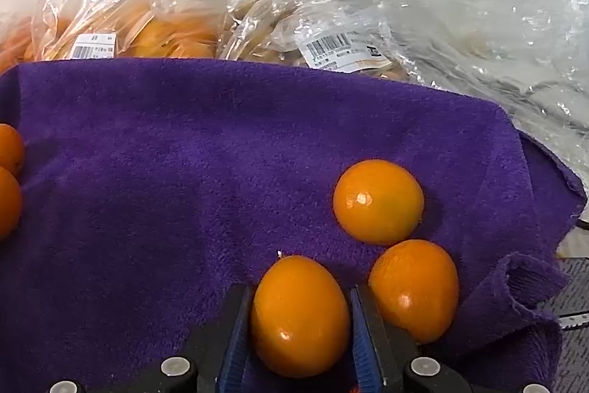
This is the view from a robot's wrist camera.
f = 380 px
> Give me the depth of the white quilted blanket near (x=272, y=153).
I don't see a white quilted blanket.
> At which pixel can you see an orange, and how far away, in inches?
(x=299, y=316), 3.9in
